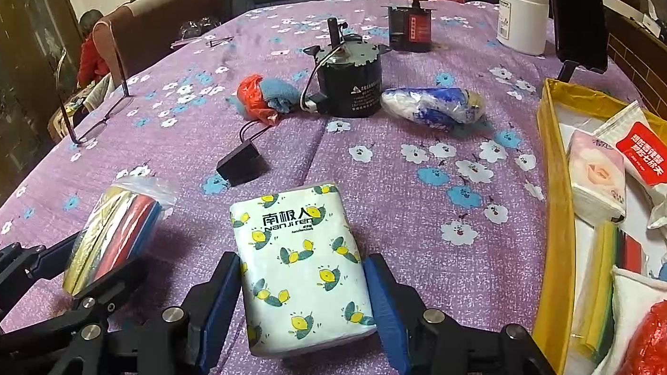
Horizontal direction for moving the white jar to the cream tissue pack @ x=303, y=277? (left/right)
left
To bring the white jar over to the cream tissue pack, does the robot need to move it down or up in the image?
down
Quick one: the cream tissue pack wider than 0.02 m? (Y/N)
Y
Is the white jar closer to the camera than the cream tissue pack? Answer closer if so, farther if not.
farther
